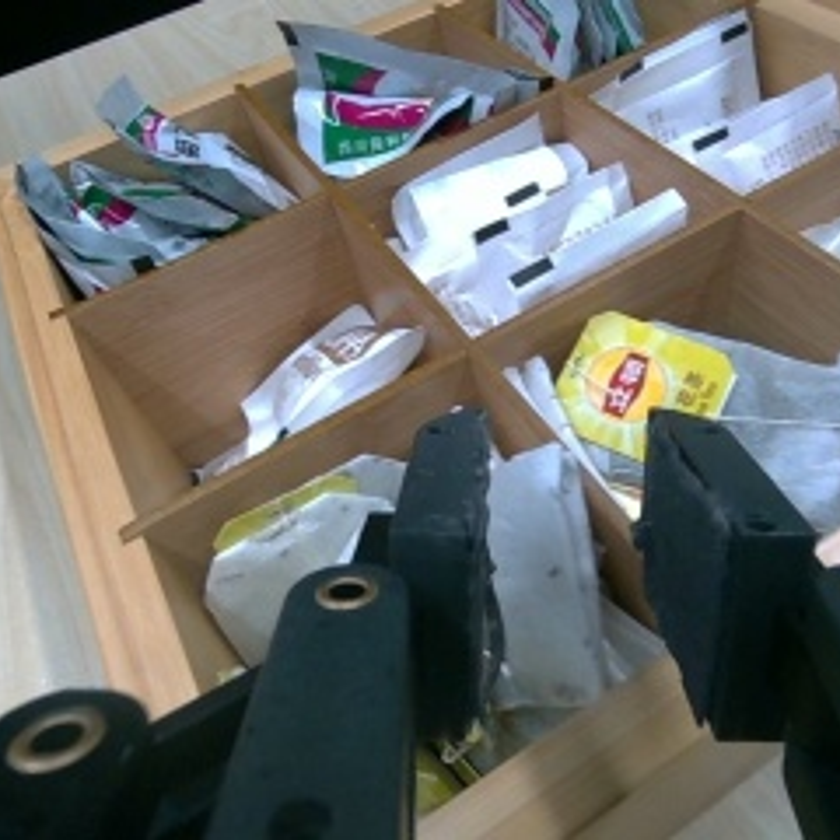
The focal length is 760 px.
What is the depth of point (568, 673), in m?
0.11
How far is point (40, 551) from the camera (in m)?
0.22
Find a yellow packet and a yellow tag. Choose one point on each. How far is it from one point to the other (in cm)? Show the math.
Yellow packet: at (638, 369), depth ≈ 15.4 cm
Yellow tag: at (337, 481), depth ≈ 14.4 cm
Difference across the image ≈ 6.3 cm
Depth difference = 15.4 - 14.4 = 1.0 cm
Distance = √(difference across the image² + depth difference²) = √(6.3² + 1.0²) = 6.4 cm
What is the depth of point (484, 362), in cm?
14.4
